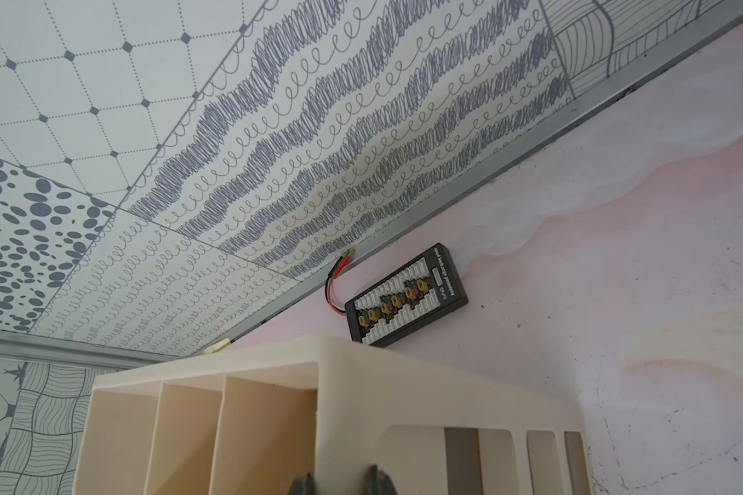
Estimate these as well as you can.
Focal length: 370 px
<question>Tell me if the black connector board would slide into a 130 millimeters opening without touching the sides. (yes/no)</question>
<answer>yes</answer>
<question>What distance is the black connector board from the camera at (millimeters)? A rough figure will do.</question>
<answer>402 millimeters</answer>
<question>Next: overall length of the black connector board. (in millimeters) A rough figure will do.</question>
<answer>142 millimeters</answer>
